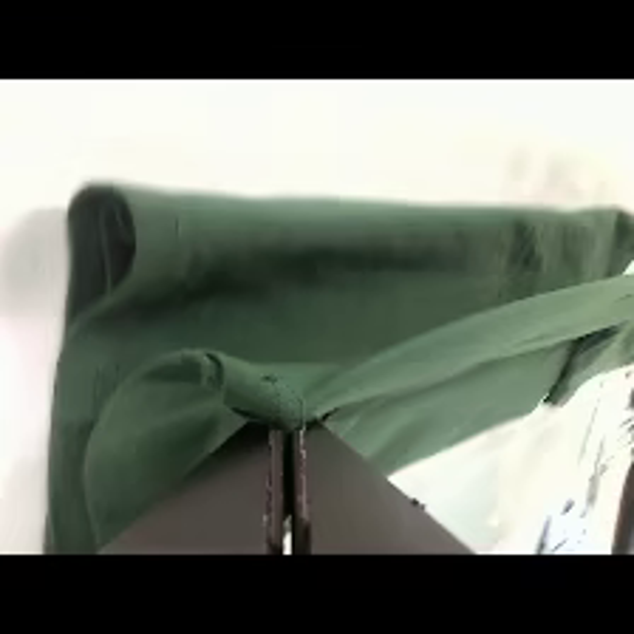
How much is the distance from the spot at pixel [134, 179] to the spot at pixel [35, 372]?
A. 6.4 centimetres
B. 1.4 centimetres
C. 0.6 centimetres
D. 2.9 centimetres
A.
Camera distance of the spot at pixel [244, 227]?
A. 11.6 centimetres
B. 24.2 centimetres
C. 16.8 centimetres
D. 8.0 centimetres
B.
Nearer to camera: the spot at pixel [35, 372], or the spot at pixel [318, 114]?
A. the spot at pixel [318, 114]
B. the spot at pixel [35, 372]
B.
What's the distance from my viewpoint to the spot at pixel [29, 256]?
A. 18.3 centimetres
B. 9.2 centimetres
A.
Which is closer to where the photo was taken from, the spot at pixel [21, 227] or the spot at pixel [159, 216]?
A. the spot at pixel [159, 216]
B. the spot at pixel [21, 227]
B.
